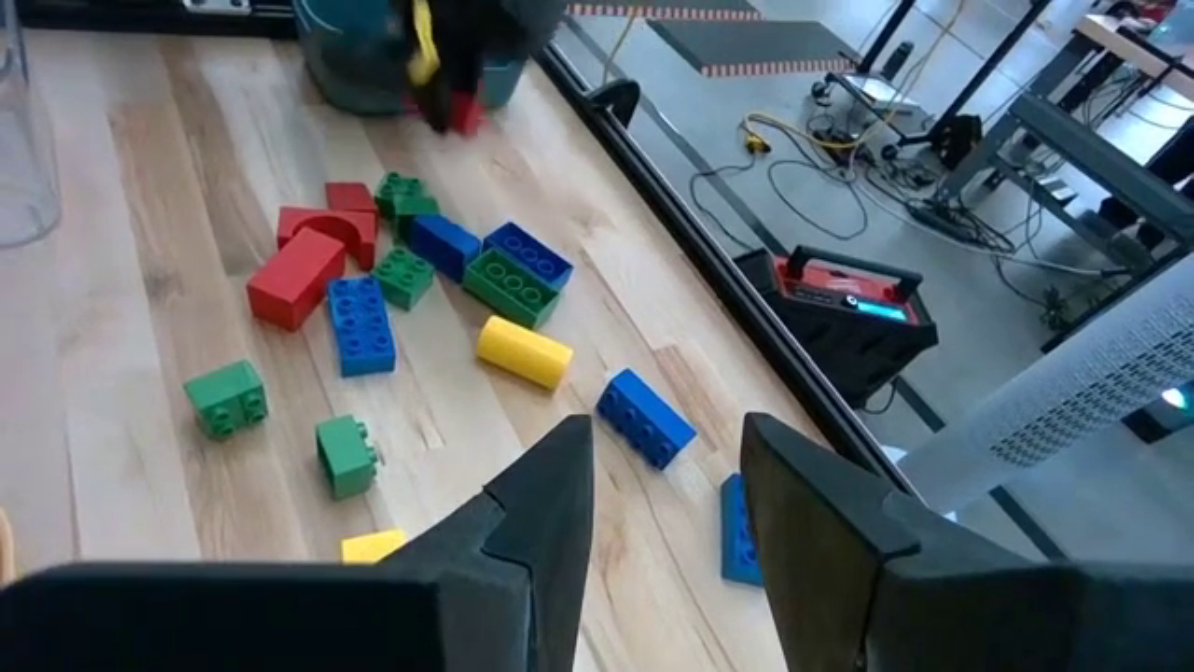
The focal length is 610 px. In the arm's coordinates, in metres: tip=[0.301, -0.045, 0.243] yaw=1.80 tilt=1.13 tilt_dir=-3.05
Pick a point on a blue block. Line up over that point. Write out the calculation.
Blue block: pixel (631, 407)
Going straight down, the gripper lands: below the picture
Offset right in the picture ≈ 0.071 m
Offset up in the picture ≈ 0.176 m
Picture right, in the arm's axes = (cos(yaw), sin(yaw)) = (cos(1.80), sin(1.80)) = (-0.227, 0.974)
Picture up, in the arm's axes = (-sin(yaw), cos(yaw)) = (-0.974, -0.227)
Move = offset right × picture right + offset up × picture up = 0.071 × (-0.227, 0.974) + 0.176 × (-0.974, -0.227) = (-0.188, 0.029) m
Target = tip + move = (0.301, -0.045) + (-0.188, 0.029) = (0.113, -0.016) m
Distance to move = √((-0.188)² + 0.029²) = 0.190 m
Lined up before the move (within 0.02 m)? 0.190 ≥ 0.02, so no
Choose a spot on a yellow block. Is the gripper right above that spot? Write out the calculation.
Yellow block: pixel (362, 549)
Going straight down, the gripper lands: below the picture
Offset right in the picture ≈ -0.068 m
Offset up in the picture ≈ 0.061 m
Picture right, in the arm's axes = (cos(yaw), sin(yaw)) = (cos(1.80), sin(1.80)) = (-0.227, 0.974)
Picture up, in the arm's axes = (-sin(yaw), cos(yaw)) = (-0.974, -0.227)
Move = offset right × picture right + offset up × picture up = -0.068 × (-0.227, 0.974) + 0.061 × (-0.974, -0.227) = (-0.044, -0.080) m
Target = tip + move = (0.301, -0.045) + (-0.044, -0.080) = (0.257, -0.125) m
Distance to move = √((-0.044)² + (-0.080)²) = 0.091 m
Lined up (within 0.02 m)? 0.091 ≥ 0.02, so no
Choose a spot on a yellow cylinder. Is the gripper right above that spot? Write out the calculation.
Yellow cylinder: pixel (536, 357)
Going straight down, the gripper lands: below the picture
Offset right in the picture ≈ 0.005 m
Offset up in the picture ≈ 0.202 m
Picture right, in the arm's axes = (cos(yaw), sin(yaw)) = (cos(1.80), sin(1.80)) = (-0.227, 0.974)
Picture up, in the arm's axes = (-sin(yaw), cos(yaw)) = (-0.974, -0.227)
Move = offset right × picture right + offset up × picture up = 0.005 × (-0.227, 0.974) + 0.202 × (-0.974, -0.227) = (-0.198, -0.041) m
Target = tip + move = (0.301, -0.045) + (-0.198, -0.041) = (0.103, -0.086) m
Distance to move = √((-0.198)² + (-0.041)²) = 0.202 m
Lined up (within 0.02 m)? 0.202 ≥ 0.02, so no
